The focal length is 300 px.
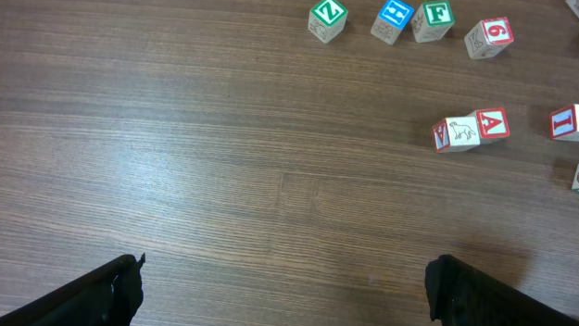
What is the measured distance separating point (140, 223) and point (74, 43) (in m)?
0.225

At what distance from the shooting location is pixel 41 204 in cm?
30.7

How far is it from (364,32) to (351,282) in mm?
273

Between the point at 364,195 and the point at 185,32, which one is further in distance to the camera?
the point at 185,32

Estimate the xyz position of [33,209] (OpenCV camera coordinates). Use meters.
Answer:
(-0.262, 0.048, 0.305)

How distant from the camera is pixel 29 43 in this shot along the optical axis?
0.345 m

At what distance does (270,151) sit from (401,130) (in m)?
0.142

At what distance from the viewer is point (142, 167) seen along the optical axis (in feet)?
1.032

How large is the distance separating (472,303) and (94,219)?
1.098 ft

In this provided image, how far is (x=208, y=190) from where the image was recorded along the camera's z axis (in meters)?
0.309

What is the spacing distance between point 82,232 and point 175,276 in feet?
0.346

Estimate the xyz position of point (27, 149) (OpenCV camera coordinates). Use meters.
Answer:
(-0.280, -0.014, 0.319)

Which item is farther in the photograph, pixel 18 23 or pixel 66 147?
pixel 18 23

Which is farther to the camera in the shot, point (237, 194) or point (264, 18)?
point (264, 18)

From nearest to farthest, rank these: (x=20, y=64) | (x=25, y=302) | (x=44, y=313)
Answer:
(x=44, y=313) < (x=25, y=302) < (x=20, y=64)

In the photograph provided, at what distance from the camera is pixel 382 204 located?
306 millimetres

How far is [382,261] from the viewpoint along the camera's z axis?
29.4cm

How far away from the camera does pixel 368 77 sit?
1.098ft

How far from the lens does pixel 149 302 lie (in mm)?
287

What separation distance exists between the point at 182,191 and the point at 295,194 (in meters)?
0.115

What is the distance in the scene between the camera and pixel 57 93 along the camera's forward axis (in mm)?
332

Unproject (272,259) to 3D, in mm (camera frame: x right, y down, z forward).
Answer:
(-16, 95, 295)

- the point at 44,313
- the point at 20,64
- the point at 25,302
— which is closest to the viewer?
the point at 44,313
